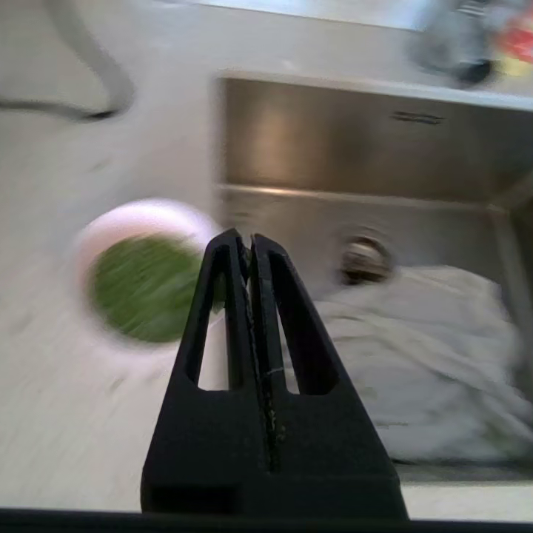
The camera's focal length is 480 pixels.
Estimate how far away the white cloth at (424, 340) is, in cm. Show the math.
Real span ≈ 24.4 cm
Opposite edges: (396, 272), (476, 460)
Span in the image = √((476 − 396)² + (460 − 272)²) = 204 px
Depth = focal length × real span / span in the image = 480 × 24.4 / 204 = 57.4 cm
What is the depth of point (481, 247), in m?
0.678
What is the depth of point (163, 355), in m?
0.401
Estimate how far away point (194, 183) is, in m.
0.465
